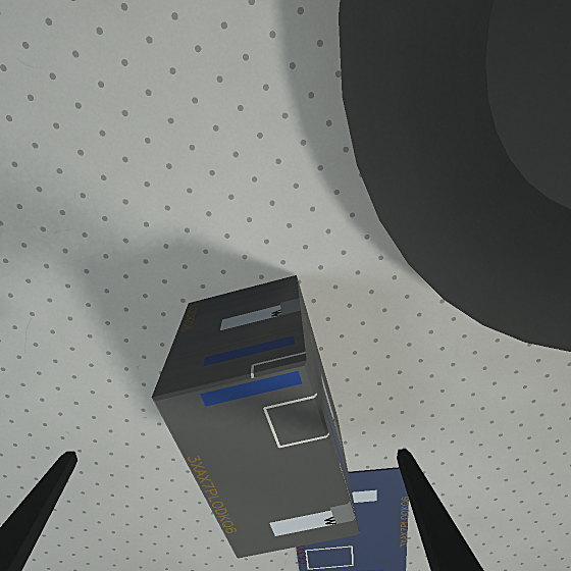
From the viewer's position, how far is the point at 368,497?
188 millimetres

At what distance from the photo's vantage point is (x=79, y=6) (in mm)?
107

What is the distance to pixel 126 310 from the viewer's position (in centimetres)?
14.5

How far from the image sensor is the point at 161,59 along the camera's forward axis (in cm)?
11.2

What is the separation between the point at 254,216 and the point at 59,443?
0.126 meters

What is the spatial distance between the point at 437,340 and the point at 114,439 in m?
0.134

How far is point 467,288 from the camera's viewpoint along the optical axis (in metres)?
0.125

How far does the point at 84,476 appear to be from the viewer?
0.590 ft

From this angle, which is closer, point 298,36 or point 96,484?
point 298,36

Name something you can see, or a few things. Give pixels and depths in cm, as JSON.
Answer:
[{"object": "box", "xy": [258, 419], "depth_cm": 10.3}, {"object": "card", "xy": [375, 528], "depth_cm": 19.8}]

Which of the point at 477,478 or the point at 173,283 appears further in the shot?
the point at 477,478

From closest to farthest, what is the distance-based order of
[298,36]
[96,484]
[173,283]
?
[298,36] → [173,283] → [96,484]

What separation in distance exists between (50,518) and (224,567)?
87 mm

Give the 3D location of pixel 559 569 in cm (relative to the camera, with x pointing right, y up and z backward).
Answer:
(14.2, -14.8, -21.7)

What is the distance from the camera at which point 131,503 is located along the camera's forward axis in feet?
0.616

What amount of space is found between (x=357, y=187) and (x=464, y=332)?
0.225 feet

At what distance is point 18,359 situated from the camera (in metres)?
0.153

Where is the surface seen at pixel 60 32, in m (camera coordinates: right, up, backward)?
(-0.059, 0.066, -0.109)
